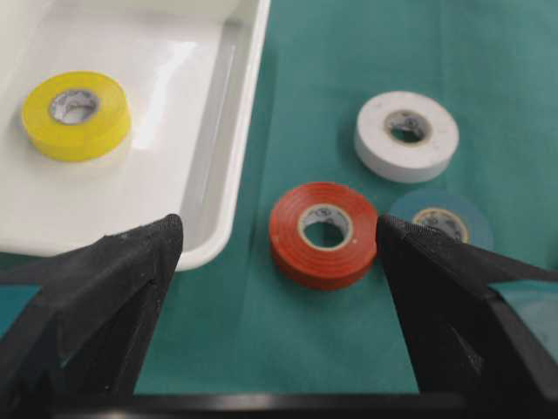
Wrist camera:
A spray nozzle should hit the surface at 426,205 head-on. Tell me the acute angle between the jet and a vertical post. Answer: Around 7 deg
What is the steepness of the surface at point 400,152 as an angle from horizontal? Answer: Around 1 deg
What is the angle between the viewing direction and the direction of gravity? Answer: Around 33 deg
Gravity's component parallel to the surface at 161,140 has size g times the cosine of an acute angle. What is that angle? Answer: Around 89 deg
